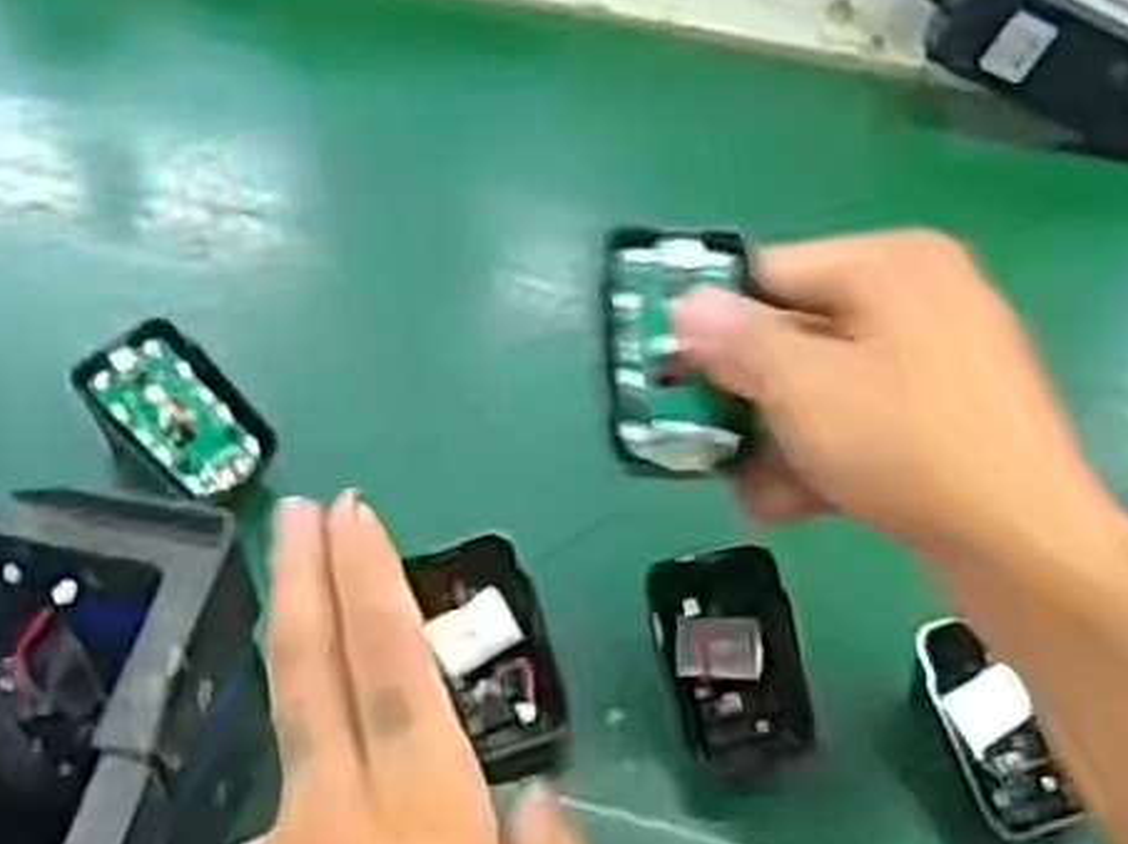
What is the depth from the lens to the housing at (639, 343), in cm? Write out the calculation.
Edges: (678, 229), (678, 480)
Real span across the line of sight ≈ 6.9 cm
Span in pixels = 480 - 229 = 251 px
Focal length ≈ 1490 px
Depth = focal length · real span / span in pixels = 1490 · 6.9 / 251 = 41.0 cm
